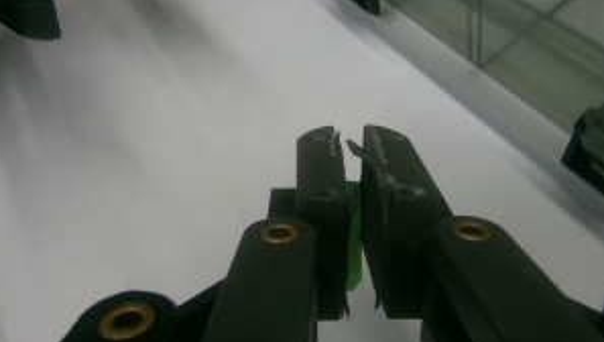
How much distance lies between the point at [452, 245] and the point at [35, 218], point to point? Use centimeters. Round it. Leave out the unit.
19

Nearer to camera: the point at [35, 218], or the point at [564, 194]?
point at [564, 194]

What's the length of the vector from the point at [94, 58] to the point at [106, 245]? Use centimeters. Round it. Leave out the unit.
11

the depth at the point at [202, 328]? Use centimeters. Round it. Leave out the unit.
7

